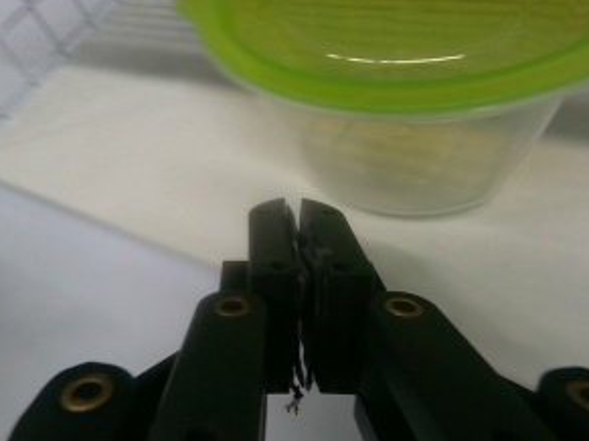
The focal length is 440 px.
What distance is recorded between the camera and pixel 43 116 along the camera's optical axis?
0.676 feet

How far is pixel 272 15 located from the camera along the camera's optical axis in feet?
0.404

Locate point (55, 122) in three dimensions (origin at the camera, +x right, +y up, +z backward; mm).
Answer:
(-116, 48, -201)

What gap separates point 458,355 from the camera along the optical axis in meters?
0.065

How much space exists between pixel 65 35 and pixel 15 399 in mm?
234

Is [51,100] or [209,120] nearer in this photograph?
[209,120]

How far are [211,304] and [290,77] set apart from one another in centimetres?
5.1

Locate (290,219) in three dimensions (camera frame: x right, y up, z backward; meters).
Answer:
(-0.001, 0.000, -0.102)

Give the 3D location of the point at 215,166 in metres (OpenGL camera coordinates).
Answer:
(-0.030, 0.021, -0.167)

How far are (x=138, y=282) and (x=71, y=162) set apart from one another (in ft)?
0.218

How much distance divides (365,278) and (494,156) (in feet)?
0.297

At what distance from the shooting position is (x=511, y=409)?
0.182 feet

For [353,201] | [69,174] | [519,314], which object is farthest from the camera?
[69,174]

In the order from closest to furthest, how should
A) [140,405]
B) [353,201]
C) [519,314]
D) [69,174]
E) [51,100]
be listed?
[140,405] < [519,314] < [353,201] < [69,174] < [51,100]

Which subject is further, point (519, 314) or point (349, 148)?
point (349, 148)

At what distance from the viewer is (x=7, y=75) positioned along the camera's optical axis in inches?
10.26

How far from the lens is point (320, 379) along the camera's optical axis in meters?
0.082

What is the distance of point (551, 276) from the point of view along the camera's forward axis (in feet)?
0.403

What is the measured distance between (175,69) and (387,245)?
5.32 inches

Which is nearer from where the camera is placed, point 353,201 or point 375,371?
point 375,371

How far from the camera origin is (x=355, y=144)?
159mm

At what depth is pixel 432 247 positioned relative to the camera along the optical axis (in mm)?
133

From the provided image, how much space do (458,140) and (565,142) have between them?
0.099ft
